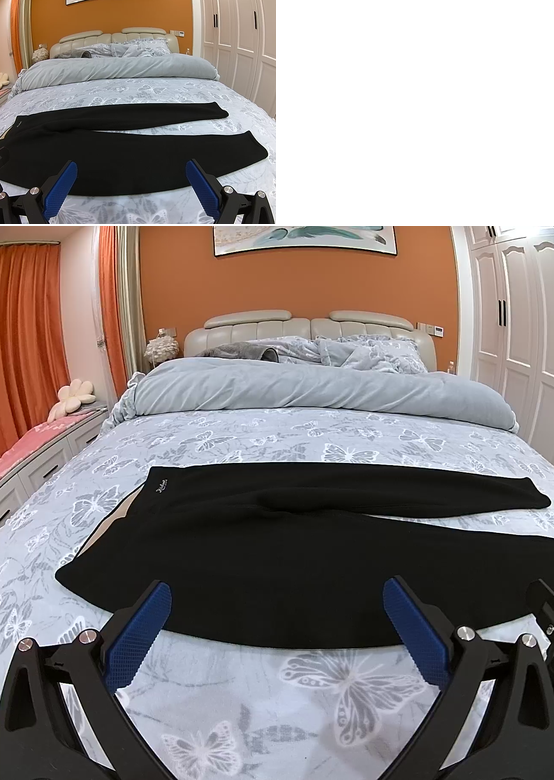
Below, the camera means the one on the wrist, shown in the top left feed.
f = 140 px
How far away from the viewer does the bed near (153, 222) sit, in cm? about 16.6 centimeters
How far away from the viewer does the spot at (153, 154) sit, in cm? about 29.6 centimeters
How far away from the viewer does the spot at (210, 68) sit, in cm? about 89.6 centimeters
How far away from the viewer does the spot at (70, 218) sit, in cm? about 16.2 centimeters
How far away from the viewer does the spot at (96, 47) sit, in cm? about 129.9 centimeters
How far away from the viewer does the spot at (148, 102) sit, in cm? about 56.2 centimeters
